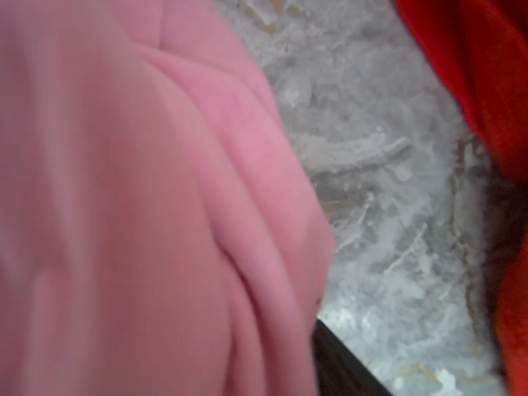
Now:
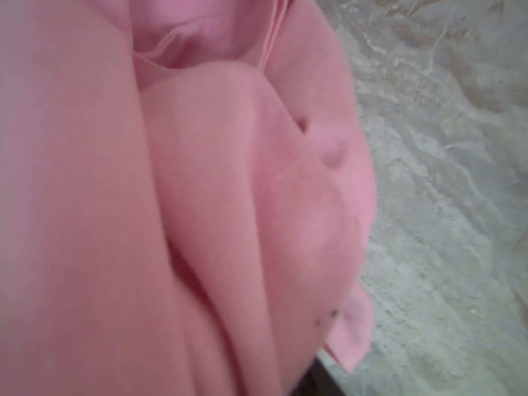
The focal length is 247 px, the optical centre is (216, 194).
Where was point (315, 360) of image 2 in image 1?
on the gripper
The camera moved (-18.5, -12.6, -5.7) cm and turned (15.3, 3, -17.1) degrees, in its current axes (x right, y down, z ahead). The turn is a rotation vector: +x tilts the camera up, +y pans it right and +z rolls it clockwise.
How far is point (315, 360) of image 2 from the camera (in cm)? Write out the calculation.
Match in image 1: it moves with the camera, so can't triangulate
Depth ≈ 7.2 cm
